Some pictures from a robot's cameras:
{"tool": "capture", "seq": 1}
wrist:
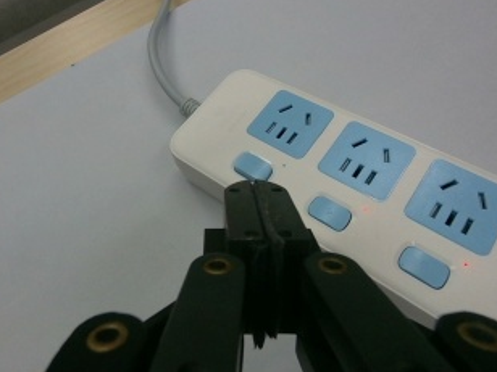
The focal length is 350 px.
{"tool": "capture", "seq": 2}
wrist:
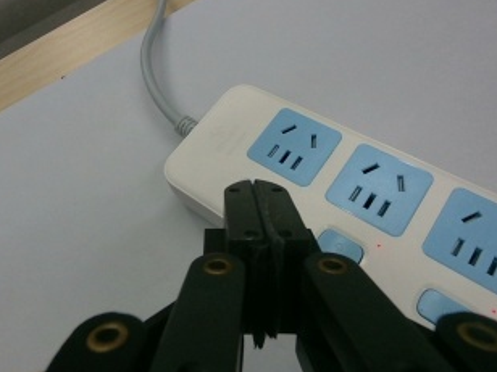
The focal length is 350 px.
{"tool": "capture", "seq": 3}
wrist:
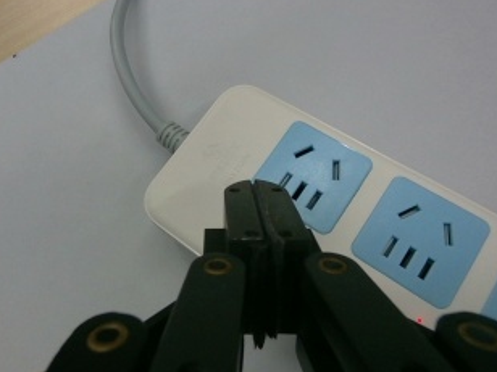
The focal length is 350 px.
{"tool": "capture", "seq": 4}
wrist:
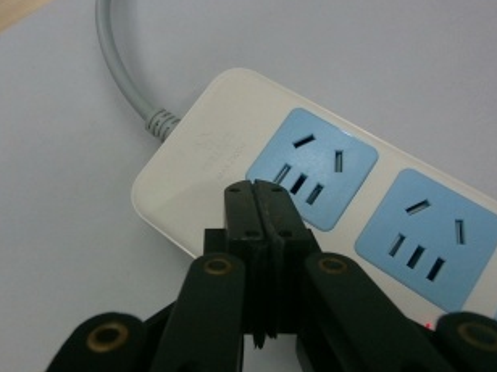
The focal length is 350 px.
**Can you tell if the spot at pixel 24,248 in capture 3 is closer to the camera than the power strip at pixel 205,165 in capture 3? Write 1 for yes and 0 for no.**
0

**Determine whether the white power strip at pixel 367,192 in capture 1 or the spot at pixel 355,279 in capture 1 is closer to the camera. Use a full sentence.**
Between the white power strip at pixel 367,192 in capture 1 and the spot at pixel 355,279 in capture 1, the one closer to the camera is the spot at pixel 355,279 in capture 1.

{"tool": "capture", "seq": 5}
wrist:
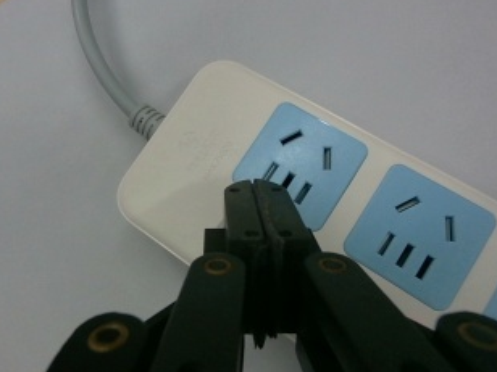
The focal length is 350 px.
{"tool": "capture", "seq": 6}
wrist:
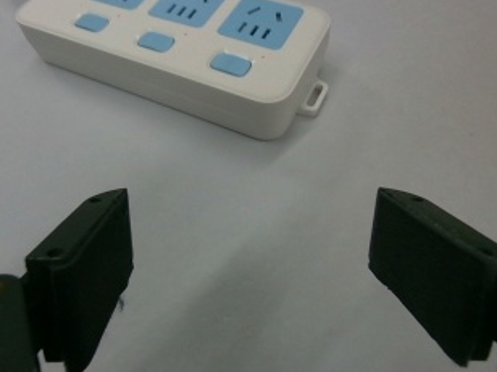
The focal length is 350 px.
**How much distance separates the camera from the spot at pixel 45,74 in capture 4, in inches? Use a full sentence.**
The depth at the spot at pixel 45,74 in capture 4 is 7.1 inches.

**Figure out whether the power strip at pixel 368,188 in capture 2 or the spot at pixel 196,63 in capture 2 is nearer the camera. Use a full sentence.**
Comparing the spot at pixel 196,63 in capture 2 and the power strip at pixel 368,188 in capture 2, the smaller distance from the camera belongs to the power strip at pixel 368,188 in capture 2.

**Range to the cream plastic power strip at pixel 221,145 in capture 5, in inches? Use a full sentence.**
Relative to the camera, the cream plastic power strip at pixel 221,145 in capture 5 sits at a depth of 4.8 inches.

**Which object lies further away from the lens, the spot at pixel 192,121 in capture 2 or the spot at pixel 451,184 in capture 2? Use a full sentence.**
In terms of distance to the camera, between the spot at pixel 192,121 in capture 2 and the spot at pixel 451,184 in capture 2 the larger belongs to the spot at pixel 192,121 in capture 2.

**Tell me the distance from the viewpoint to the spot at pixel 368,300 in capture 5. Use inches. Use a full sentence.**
The range from the camera to the spot at pixel 368,300 in capture 5 is 2.5 inches.

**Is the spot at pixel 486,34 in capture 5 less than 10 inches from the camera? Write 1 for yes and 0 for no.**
1

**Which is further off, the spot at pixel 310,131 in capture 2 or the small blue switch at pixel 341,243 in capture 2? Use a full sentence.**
Between the spot at pixel 310,131 in capture 2 and the small blue switch at pixel 341,243 in capture 2, the one lying at greater depth is the spot at pixel 310,131 in capture 2.

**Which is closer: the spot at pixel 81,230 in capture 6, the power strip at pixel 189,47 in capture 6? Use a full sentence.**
The nearer to the camera, of the spot at pixel 81,230 in capture 6 and the power strip at pixel 189,47 in capture 6, is the spot at pixel 81,230 in capture 6.

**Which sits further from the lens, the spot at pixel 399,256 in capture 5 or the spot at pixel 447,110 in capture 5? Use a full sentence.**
For the spot at pixel 447,110 in capture 5 versus the spot at pixel 399,256 in capture 5, the deeper object is the spot at pixel 447,110 in capture 5.

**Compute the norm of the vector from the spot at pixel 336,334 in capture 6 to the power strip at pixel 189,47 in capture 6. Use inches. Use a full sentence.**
The spot at pixel 336,334 in capture 6 and the power strip at pixel 189,47 in capture 6 are 5.6 inches apart.

